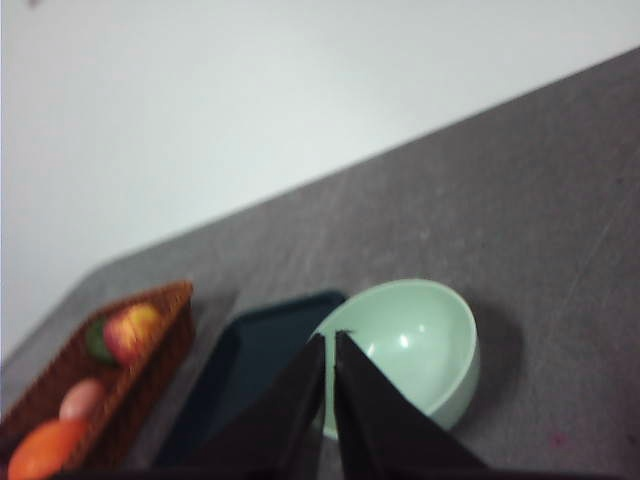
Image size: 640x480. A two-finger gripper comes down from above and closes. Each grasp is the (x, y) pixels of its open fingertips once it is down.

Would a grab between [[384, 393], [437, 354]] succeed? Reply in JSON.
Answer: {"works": false, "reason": "misses"}

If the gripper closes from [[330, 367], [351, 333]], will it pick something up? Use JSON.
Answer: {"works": false, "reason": "finger_hits_object"}

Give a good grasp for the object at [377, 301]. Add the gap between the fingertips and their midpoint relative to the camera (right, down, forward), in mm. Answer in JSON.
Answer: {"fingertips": [[435, 349], [482, 302]], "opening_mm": 53, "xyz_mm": [99, 66, 344]}

